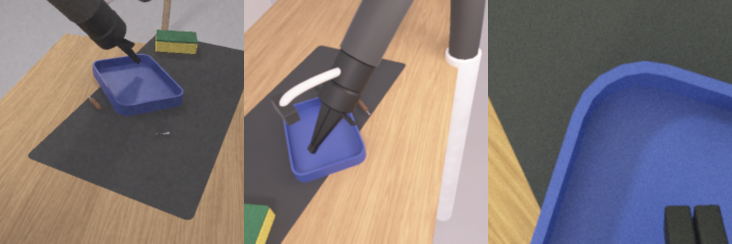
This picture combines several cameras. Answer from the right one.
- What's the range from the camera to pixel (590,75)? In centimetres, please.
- 17.2 cm from the camera.
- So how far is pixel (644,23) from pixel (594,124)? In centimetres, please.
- Straight line: 4.5 cm.
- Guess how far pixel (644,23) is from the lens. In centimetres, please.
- Its depth is about 17.4 cm.
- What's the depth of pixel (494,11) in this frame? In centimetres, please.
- That's 17.5 cm.
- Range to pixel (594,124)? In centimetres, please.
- Maybe 16.7 cm.
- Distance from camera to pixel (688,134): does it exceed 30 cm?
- nope
